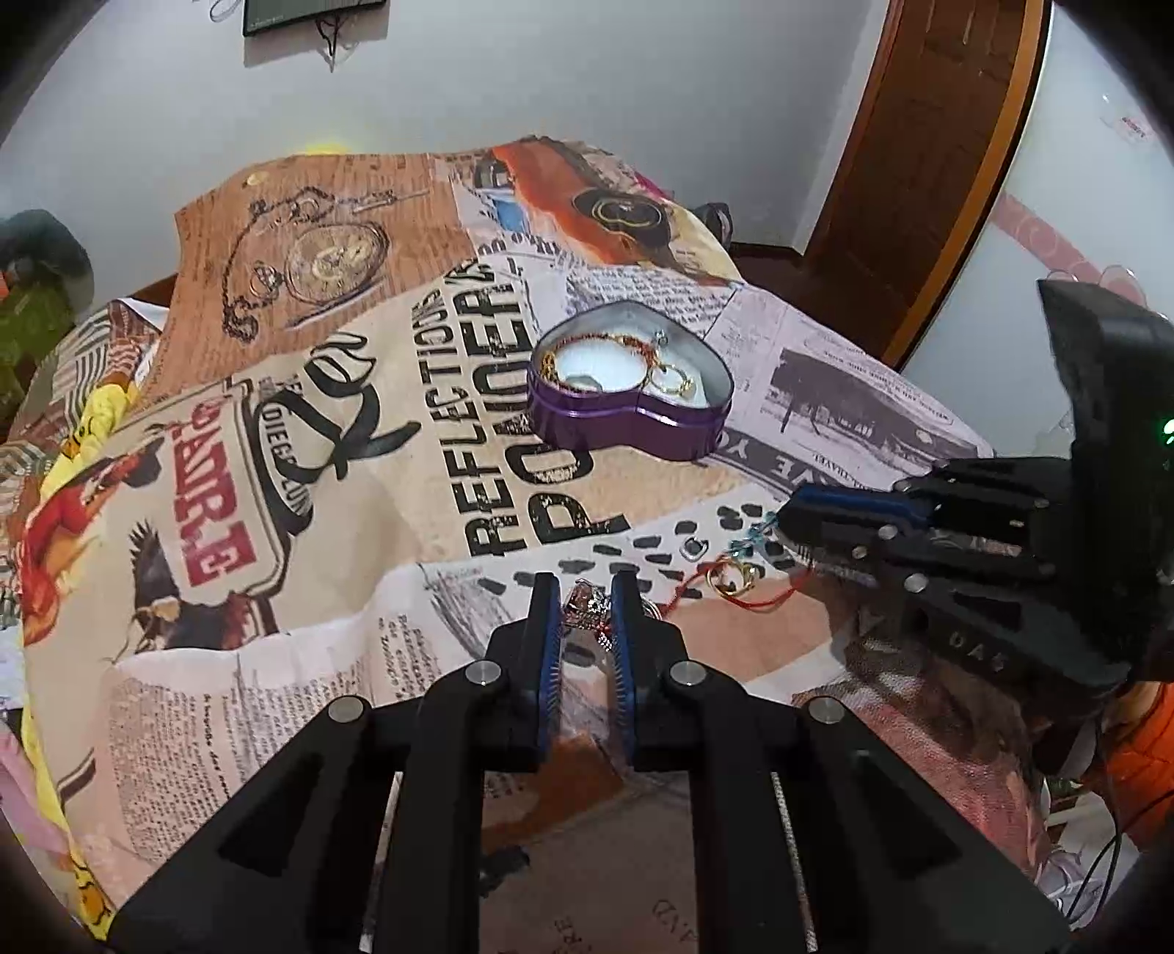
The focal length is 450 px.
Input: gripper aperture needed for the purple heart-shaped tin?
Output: 10.0 cm wide.
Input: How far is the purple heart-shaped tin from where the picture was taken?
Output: Somewhere near 20.8 cm.
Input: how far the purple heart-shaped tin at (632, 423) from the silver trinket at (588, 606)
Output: The distance is about 9.0 cm.
